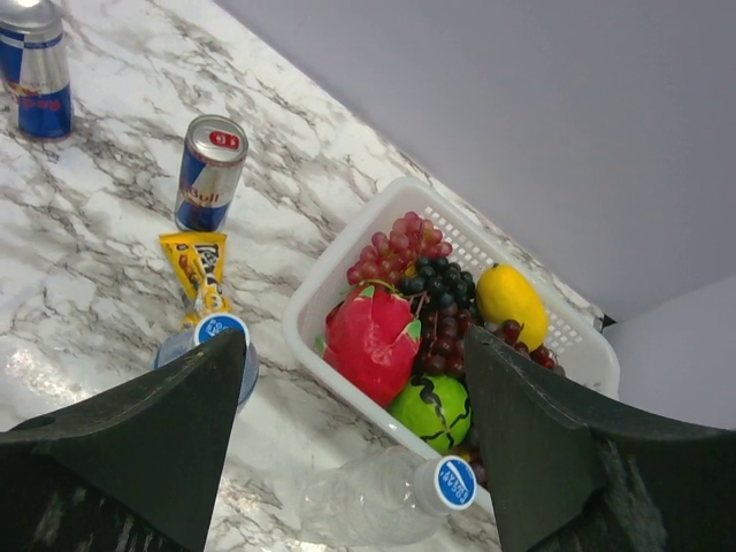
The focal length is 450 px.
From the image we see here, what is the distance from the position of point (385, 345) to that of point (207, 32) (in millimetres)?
514

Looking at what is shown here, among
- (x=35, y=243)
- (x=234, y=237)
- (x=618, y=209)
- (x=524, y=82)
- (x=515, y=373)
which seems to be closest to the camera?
(x=515, y=373)

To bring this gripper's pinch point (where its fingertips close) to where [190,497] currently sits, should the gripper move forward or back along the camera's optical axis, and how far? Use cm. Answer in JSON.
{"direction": "back", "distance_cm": 4.5}

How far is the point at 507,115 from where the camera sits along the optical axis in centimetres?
59.0

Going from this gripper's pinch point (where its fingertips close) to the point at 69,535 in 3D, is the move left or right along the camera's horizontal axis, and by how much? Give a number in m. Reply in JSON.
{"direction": "left", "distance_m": 0.039}

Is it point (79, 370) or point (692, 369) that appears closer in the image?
point (79, 370)

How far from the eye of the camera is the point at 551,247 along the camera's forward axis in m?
0.706

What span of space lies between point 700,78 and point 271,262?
1.638ft

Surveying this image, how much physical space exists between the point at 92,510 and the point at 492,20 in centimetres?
59.1

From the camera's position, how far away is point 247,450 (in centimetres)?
41.4

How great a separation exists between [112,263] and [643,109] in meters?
0.597

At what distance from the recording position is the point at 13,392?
14.04 inches

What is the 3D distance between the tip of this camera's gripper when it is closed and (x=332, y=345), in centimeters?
29.0

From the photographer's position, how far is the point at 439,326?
473mm

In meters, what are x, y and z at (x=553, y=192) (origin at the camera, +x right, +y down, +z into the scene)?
(0.259, -0.122, 0.637)

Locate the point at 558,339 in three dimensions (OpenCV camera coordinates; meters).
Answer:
(0.231, 0.076, 0.556)

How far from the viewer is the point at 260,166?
0.562m

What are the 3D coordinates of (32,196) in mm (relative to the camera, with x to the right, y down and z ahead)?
(-325, -79, 428)

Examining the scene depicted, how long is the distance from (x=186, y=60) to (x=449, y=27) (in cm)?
33.9

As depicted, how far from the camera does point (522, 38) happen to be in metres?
0.519

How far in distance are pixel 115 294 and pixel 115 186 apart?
0.404 ft

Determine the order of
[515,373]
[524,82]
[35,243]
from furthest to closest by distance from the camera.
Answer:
[524,82] → [35,243] → [515,373]

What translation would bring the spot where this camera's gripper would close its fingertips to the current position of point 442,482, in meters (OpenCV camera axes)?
(0.047, 0.097, 0.107)

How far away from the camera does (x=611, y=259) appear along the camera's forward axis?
0.670 meters

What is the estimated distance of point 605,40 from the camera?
0.484m

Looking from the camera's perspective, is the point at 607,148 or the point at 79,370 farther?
the point at 607,148
